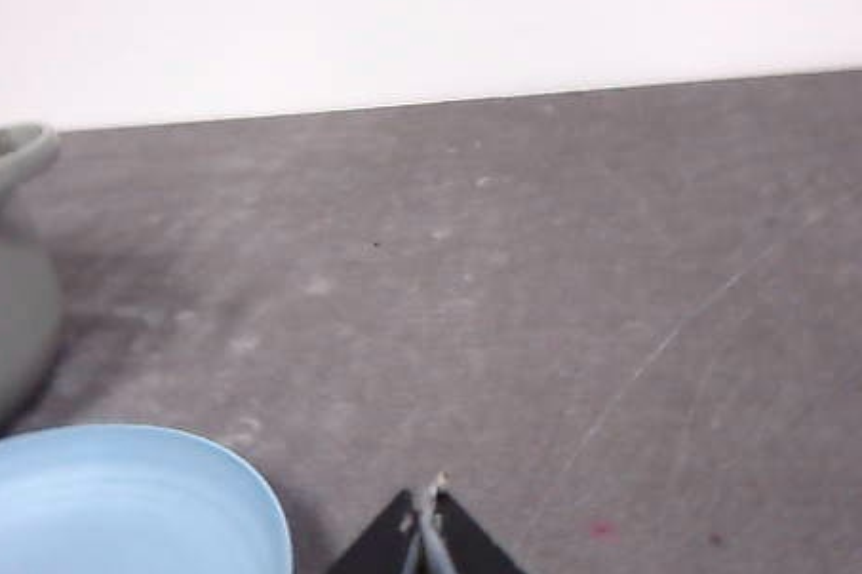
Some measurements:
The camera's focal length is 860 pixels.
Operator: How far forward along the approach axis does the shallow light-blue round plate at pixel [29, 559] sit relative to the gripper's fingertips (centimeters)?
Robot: 15.3 centimeters
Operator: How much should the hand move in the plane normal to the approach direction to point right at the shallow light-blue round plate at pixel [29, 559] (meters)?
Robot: 0.144 meters to the left; 0.116 meters down
